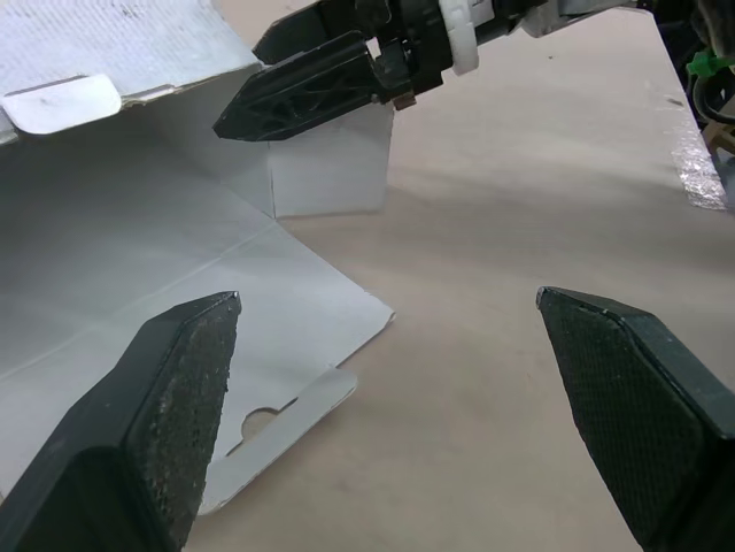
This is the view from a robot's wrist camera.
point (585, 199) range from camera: 27 cm
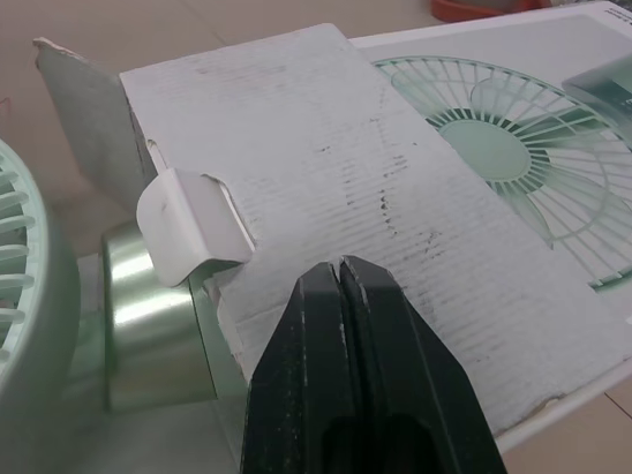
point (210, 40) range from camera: 34 cm
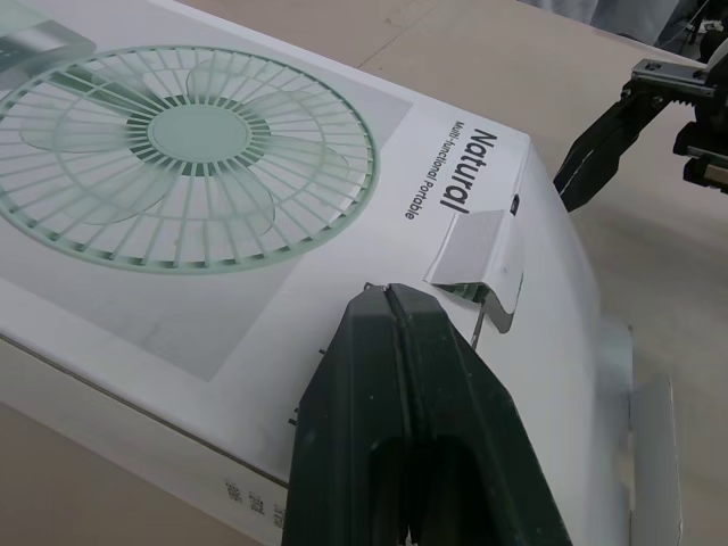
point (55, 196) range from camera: 11 cm
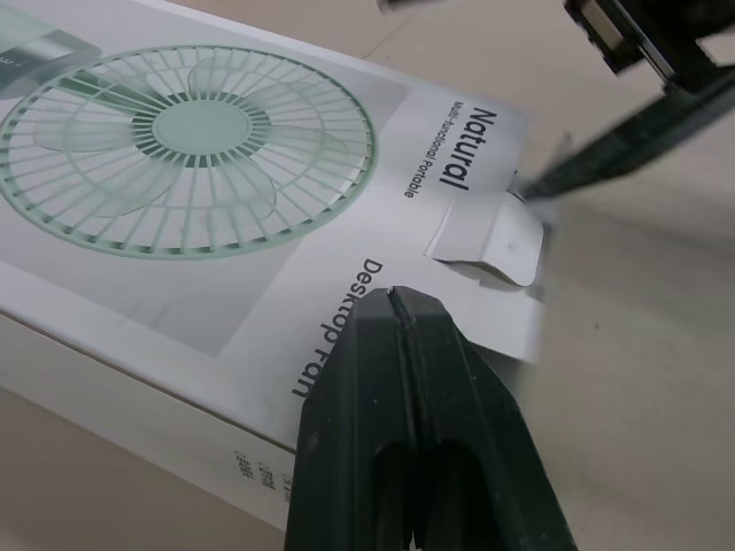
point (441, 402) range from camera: 6 cm
